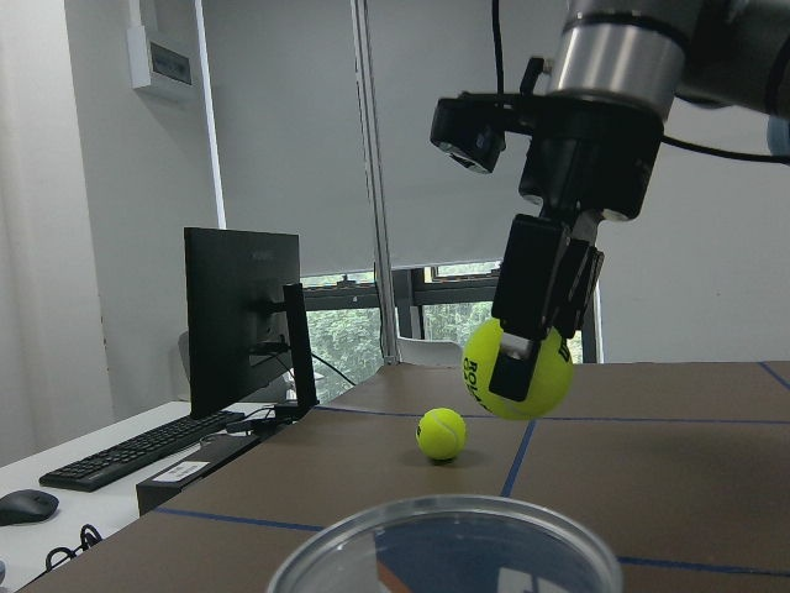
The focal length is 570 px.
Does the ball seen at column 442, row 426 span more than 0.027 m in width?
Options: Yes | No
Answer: Yes
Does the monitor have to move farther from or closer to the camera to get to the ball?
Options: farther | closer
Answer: closer
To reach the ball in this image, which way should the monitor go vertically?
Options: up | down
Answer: down
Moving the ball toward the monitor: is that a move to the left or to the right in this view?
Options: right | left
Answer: left
